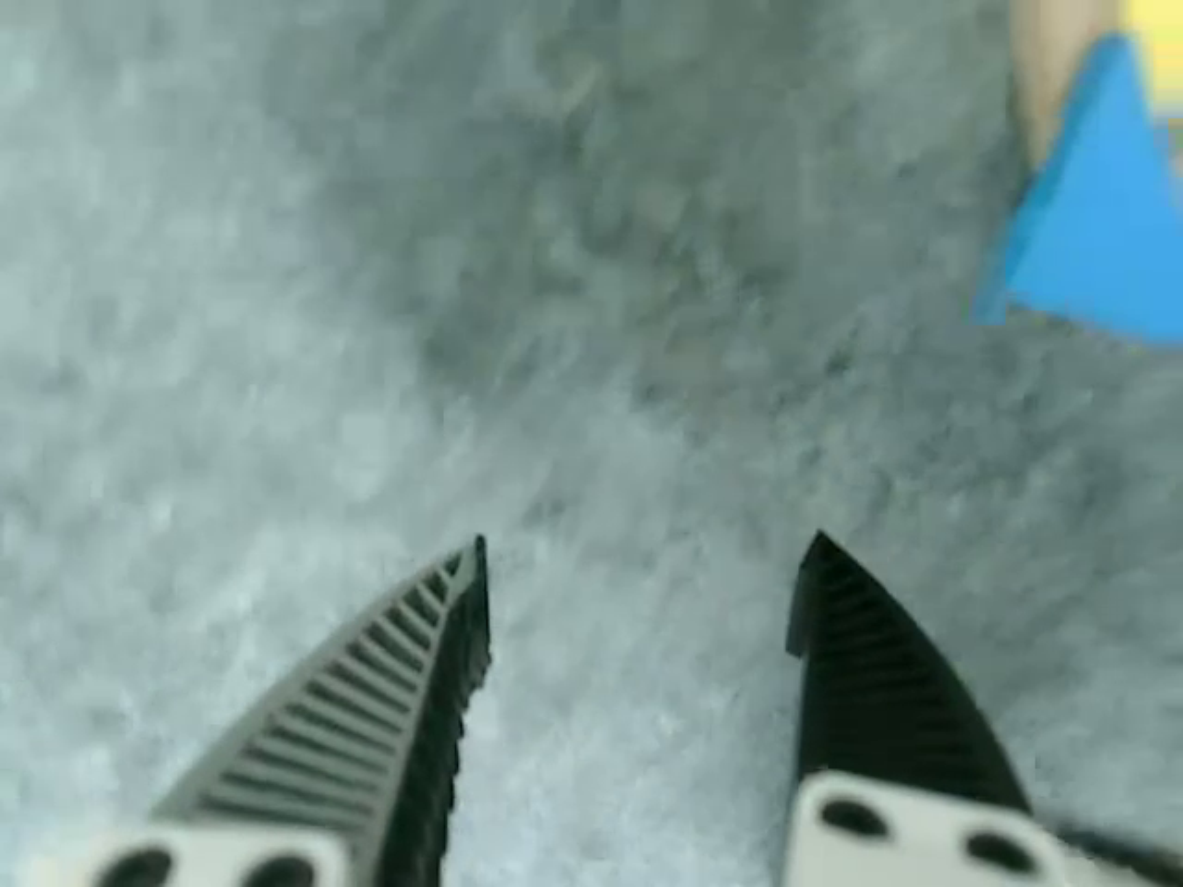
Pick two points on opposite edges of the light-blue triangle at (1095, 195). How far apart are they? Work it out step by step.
Physical size: about 3.9 cm
Edge pixels: (1080, 319), (1116, 37)
Size in pixels = sqrt((1116 - 1080)^2 + (319 - 37)^2) = 284 px
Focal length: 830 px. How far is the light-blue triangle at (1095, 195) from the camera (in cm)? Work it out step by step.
Distance from the camera = focal length * physical size / size in pixels = 830 * 3.9 / 284 = 11.4 cm
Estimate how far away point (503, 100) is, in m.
0.122
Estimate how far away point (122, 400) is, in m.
0.139
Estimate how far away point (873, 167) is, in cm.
12.7
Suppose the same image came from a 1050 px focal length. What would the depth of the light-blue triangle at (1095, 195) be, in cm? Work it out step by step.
Distance from the camera = focal length * physical size / size in pixels = 1050 * 3.9 / 284 = 14.4 cm
